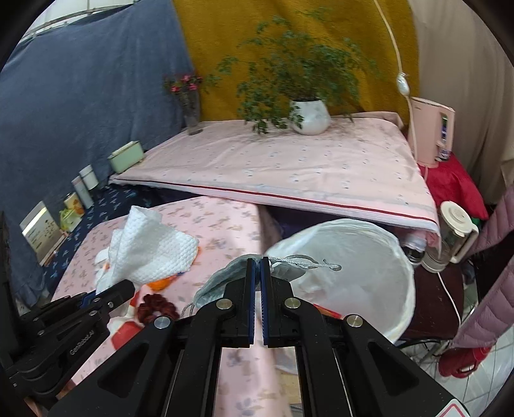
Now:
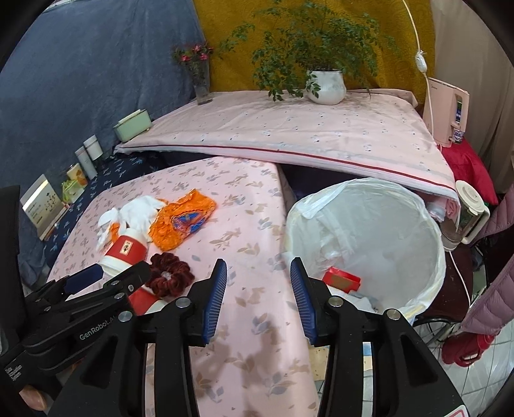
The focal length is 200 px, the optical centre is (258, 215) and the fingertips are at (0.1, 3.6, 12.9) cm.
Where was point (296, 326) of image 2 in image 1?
[264, 361]
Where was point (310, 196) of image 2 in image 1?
[283, 241]
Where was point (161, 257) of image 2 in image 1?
[152, 298]
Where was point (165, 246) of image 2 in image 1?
[155, 287]
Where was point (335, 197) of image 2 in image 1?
[309, 240]
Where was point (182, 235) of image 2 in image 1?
[170, 277]
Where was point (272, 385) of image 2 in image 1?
[243, 408]
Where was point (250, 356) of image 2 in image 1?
[225, 384]
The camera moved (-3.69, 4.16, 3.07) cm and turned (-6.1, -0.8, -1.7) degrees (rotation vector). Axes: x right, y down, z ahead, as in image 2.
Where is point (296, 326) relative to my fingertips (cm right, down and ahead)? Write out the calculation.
Same point in image 1: (264, 361)
Lens distortion: too large to triangulate
Depth ≈ 19.8 cm
Right of the camera ≈ 4.3 cm
Down from the camera ≈ 12.6 cm
From the fingertips = (right, down, depth) - fingertips = (4.3, 12.6, 19.8) - (0.1, 3.6, 12.9) = (4.2, 9.0, 6.9) cm
If I closed now, would that point be between the fingertips? no
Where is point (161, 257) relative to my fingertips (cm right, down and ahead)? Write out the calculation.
Same point in image 1: (152, 298)
Lens distortion: too large to triangulate
Depth ≈ 26.7 cm
Right of the camera ≈ -14.4 cm
Down from the camera ≈ 6.3 cm
From the fingertips = (right, down, depth) - fingertips = (-14.4, 6.3, 26.7) - (0.1, 3.6, 12.9) = (-14.5, 2.7, 13.8) cm
If I closed now, would that point be between the fingertips? no
